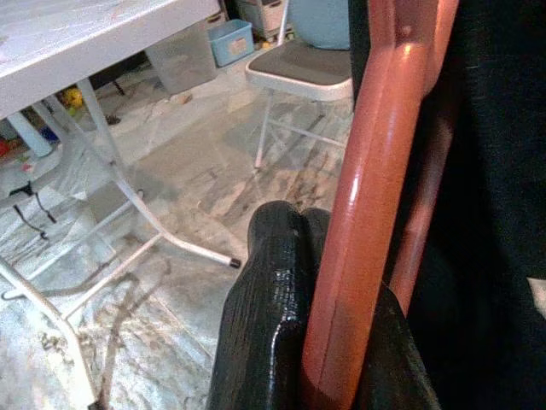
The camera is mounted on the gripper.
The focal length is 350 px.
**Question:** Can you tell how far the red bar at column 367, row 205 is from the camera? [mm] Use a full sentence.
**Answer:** Seen from the camera, the red bar at column 367, row 205 lies at a depth of 55mm.

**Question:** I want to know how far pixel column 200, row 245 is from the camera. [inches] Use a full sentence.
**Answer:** Pixel column 200, row 245 has a depth from the camera of 42.3in.

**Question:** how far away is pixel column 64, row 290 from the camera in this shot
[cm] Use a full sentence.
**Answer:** Relative to the camera, pixel column 64, row 290 sits at a depth of 105.7cm.

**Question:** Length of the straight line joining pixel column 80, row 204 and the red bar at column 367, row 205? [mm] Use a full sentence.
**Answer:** The red bar at column 367, row 205 lies at a distance from pixel column 80, row 204 of about 1459mm.

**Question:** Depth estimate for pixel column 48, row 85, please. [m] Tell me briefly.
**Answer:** From the lens, pixel column 48, row 85 is about 0.428m away.

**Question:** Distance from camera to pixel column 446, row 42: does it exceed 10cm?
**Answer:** Nope

